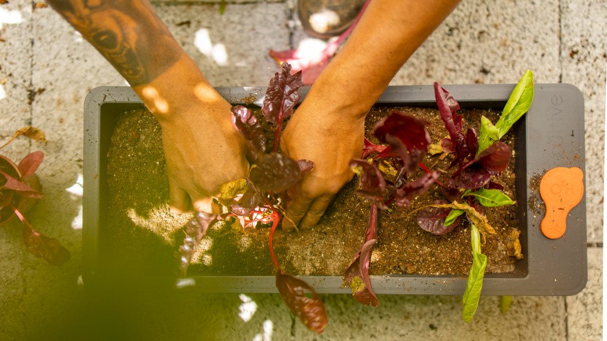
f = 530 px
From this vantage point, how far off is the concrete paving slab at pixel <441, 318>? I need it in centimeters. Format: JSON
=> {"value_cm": 82.5}
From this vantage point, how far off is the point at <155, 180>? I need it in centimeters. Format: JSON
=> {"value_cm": 69.9}
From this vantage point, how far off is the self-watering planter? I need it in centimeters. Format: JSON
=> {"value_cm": 65.6}
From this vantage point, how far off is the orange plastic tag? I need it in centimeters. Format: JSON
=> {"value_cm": 64.9}
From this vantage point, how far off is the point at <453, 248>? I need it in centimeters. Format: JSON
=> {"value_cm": 67.4}
